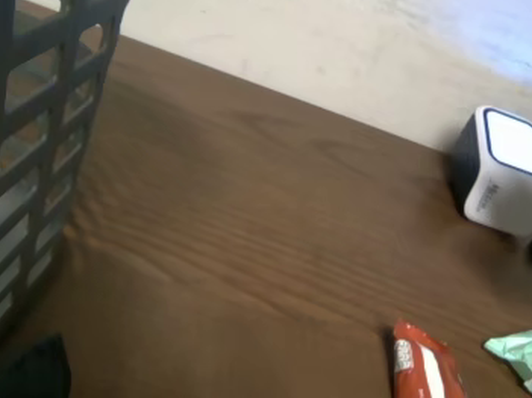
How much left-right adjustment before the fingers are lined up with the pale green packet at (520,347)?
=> Probably 16.2 cm right.
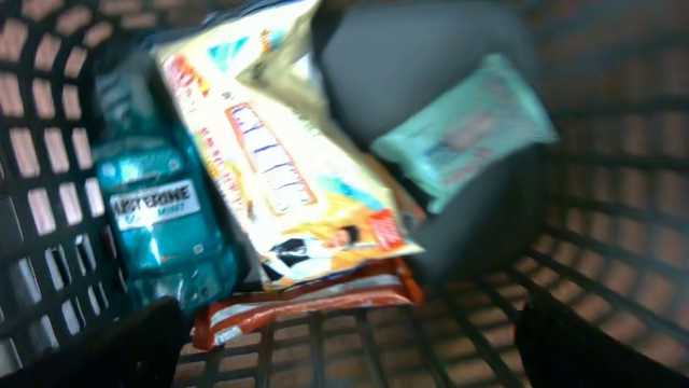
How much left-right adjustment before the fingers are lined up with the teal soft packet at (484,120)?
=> Probably 11.1 cm right.
